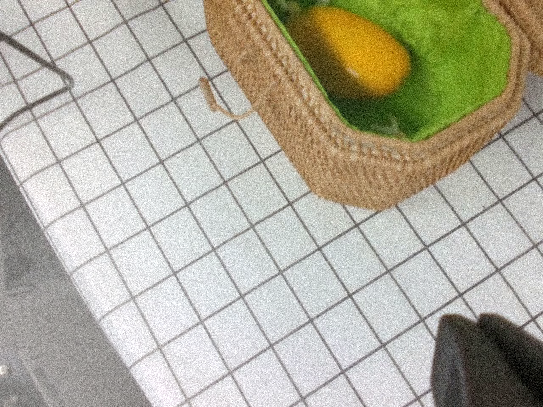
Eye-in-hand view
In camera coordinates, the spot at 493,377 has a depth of 4 inches.
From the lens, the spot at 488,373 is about 4 inches away.
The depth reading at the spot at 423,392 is 15 inches.
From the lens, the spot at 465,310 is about 16 inches away.
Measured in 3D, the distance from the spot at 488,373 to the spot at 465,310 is 13 inches.
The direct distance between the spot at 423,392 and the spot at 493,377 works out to 13 inches.
